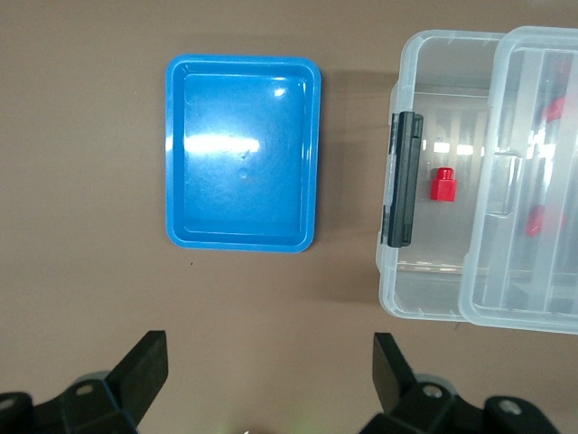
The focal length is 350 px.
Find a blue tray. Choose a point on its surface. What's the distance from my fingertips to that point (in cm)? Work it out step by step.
Where the fingertips would meet: at (269, 353), depth ≈ 16.4 cm
Blue tray: at (244, 113), depth ≈ 62.1 cm
Forward = object depth − fingertip depth = 62.1 − 16.4 = 45.7 cm
Right of the fingertips ≈ -7.4 cm
Down from the fingertips ≈ -25.3 cm
Total distance = √(forward² + right² + down²) = √(45.7² + (-7.4)² + (-25.3)²) = 52.8 cm
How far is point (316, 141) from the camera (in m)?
0.60
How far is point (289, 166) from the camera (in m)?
0.63
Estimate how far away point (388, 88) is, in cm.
61.1
